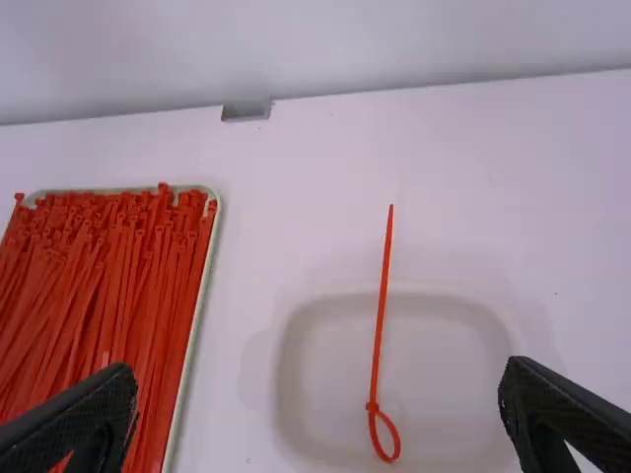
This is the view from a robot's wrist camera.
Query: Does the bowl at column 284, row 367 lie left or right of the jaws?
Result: left
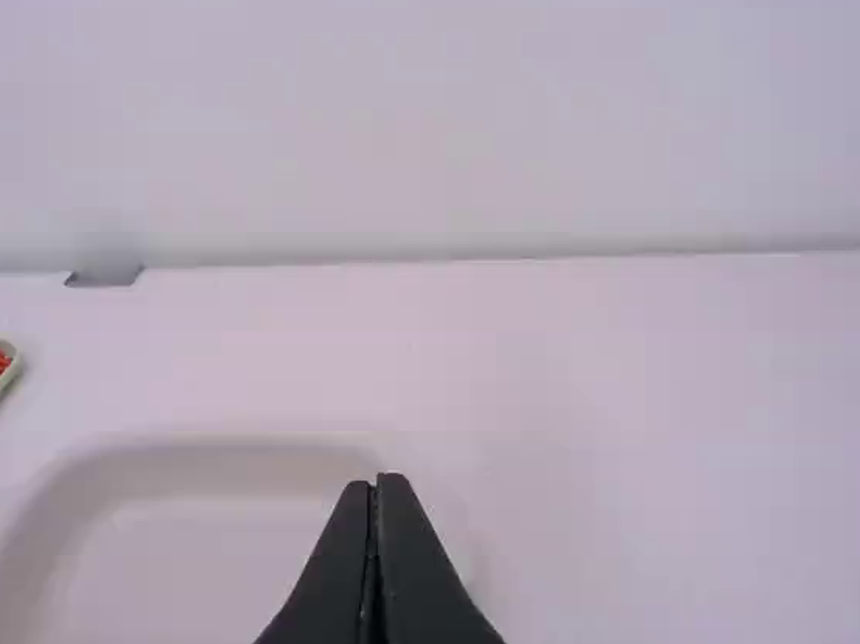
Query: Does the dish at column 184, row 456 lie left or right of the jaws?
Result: left
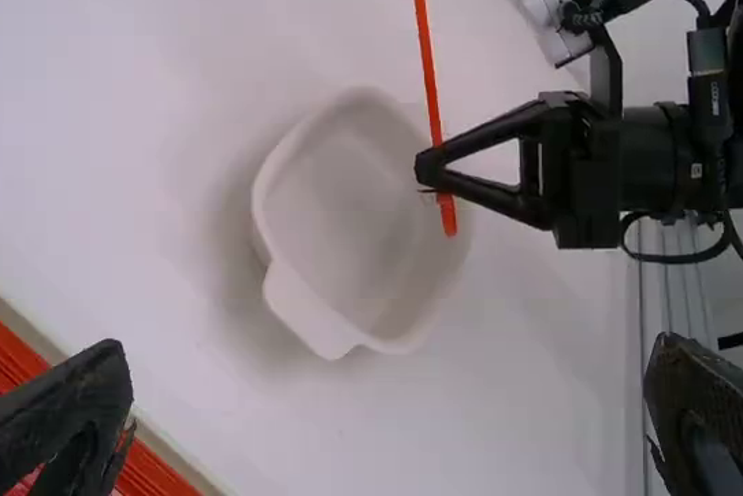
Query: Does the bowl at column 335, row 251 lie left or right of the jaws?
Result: left
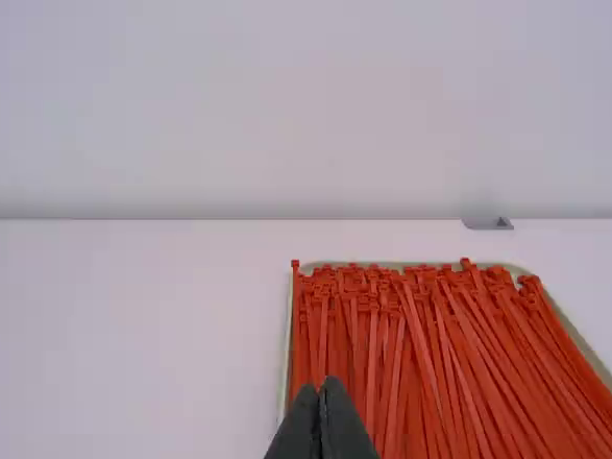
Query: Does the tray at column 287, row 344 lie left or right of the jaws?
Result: left
